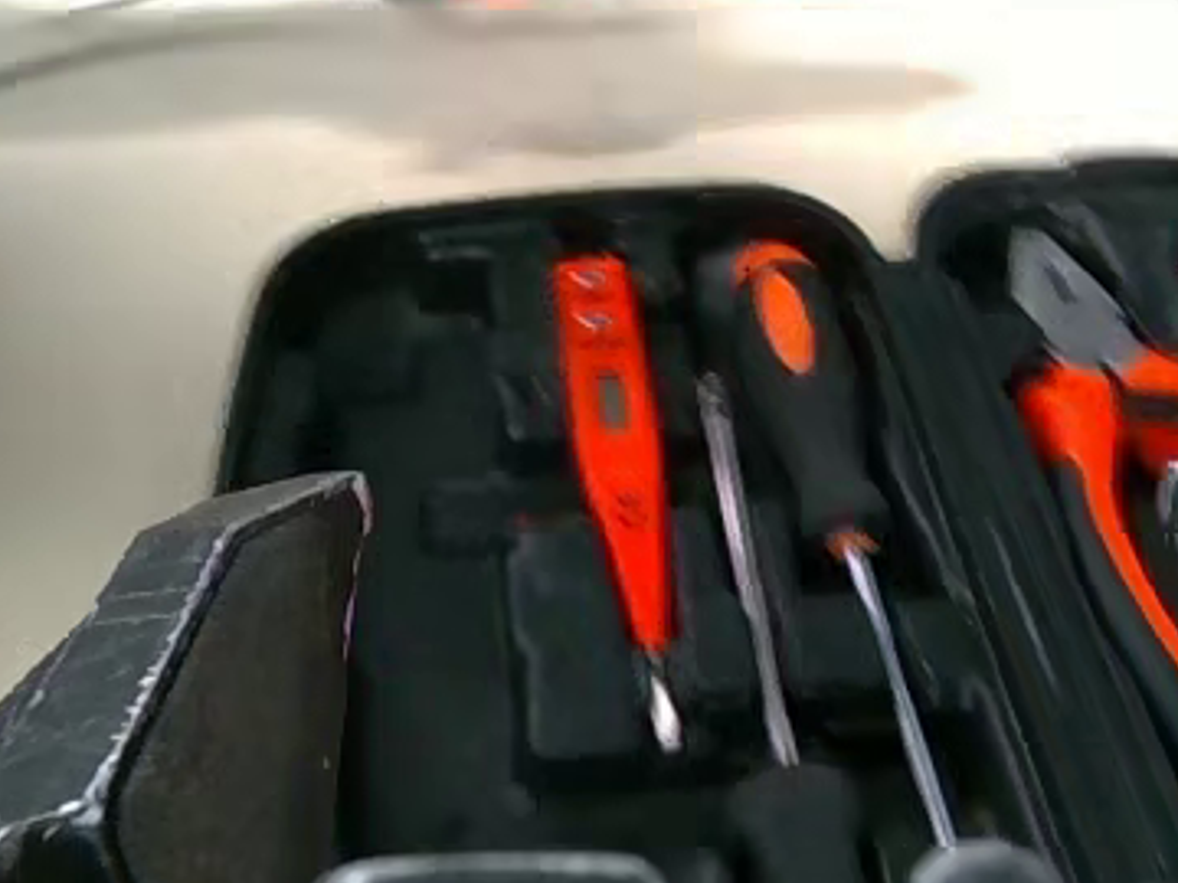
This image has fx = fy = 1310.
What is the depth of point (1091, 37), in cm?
40.1
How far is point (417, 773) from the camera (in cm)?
22.0
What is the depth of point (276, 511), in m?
0.084
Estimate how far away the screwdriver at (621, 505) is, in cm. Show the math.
Actual size: about 1.5 cm
Edges: (589, 511), (667, 498)
Size in the image = sqrt((667 - 589)^2 + (511 - 498)^2) = 79 px
Depth = focal length * actual size / size in the image = 1310 * 1.5 / 79 = 24.9 cm
